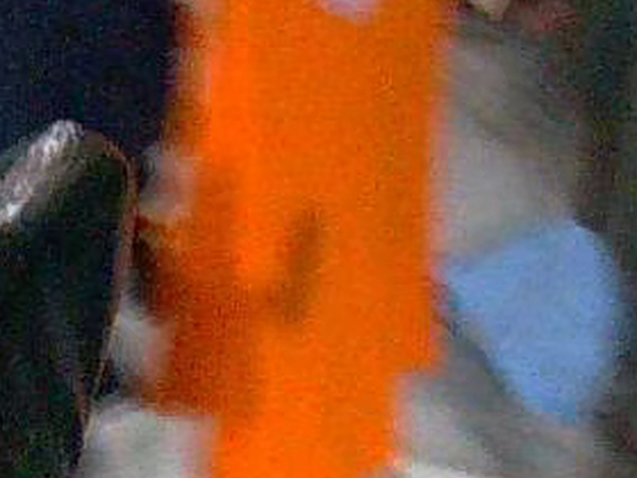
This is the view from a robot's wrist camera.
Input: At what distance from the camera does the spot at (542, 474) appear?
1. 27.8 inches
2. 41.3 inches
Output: 2
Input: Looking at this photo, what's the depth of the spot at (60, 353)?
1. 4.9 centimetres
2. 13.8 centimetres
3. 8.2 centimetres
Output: 3
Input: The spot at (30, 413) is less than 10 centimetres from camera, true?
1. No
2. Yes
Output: 2
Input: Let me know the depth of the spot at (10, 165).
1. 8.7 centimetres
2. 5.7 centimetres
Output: 1
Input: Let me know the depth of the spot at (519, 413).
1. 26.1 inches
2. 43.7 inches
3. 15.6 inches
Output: 2
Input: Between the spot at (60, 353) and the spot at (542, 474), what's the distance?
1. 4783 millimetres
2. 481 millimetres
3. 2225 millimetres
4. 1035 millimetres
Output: 4
